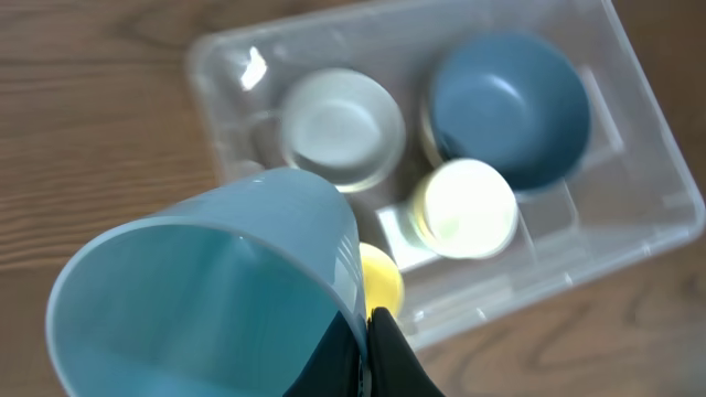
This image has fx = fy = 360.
Of the two, the light blue cup at <211, 298> and the yellow cup at <383, 279>, which one is farther back? The yellow cup.
distance camera the surface at <563, 65>
Measure in centimeters. No need to be exact. Write numbers in words. Thirty-five centimetres.
Give the depth of the surface at <452, 28> relative to the camera. Measure in centimeters. No need to be exact. Write numbers in words. Thirty-nine centimetres.
What is the distance between the camera and the surface at <412, 312> (centimeters)? No need to be exact. Write numbers in words. Thirty-nine centimetres.
Could you check which is nearer to the camera, the surface at <295, 324> or the surface at <135, 300>? The surface at <135, 300>.
Say the depth of the surface at <120, 283>. Measure in centimeters. No need to be exact. Write numbers in words. Eleven centimetres.
Estimate the camera's range to the surface at <467, 329>. Measure in centimeters. No need to be exact. Write numbers in words. Forty centimetres.
